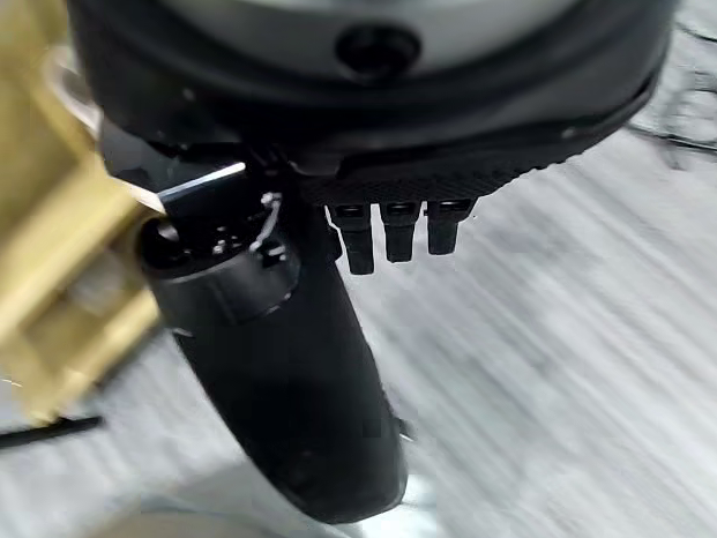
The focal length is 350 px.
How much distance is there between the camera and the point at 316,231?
71mm

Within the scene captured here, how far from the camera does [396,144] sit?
2.18 inches

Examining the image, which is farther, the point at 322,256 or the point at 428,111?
the point at 322,256

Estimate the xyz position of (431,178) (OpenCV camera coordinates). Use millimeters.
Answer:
(14, -17, 66)

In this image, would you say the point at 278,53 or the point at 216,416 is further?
the point at 216,416

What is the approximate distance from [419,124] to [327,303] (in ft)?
0.121

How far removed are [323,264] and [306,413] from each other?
0.102ft

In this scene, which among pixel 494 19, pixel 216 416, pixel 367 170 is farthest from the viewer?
pixel 216 416

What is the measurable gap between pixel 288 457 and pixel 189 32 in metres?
0.075

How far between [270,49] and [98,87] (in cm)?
2.6

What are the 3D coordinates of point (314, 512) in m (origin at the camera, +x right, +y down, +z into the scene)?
(-0.010, 0.058, 0.081)

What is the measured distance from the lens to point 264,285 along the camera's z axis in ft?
0.202

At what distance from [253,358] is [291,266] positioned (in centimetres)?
1.9

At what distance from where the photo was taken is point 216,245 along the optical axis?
61mm

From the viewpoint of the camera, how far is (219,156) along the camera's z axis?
0.058 metres

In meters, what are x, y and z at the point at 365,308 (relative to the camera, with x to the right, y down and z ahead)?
(0.014, 0.075, 0.651)

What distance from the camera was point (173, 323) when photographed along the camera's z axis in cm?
6.3

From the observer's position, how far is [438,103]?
0.050 meters

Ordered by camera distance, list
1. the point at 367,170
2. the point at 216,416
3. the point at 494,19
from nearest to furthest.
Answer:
1. the point at 494,19
2. the point at 367,170
3. the point at 216,416

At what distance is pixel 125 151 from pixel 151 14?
2.3cm

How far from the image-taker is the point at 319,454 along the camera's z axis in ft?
0.245

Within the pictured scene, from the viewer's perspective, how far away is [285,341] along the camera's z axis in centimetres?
6.6
